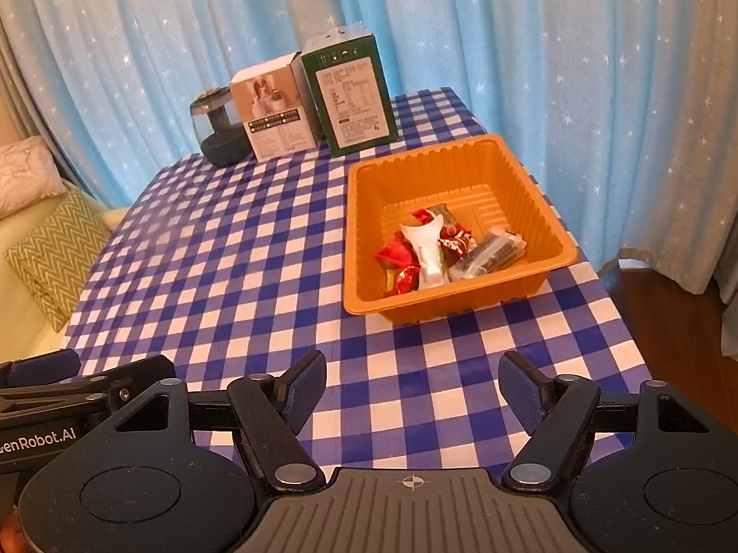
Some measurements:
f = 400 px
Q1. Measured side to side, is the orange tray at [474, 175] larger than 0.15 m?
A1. yes

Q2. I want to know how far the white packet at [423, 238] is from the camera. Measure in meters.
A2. 0.441 m

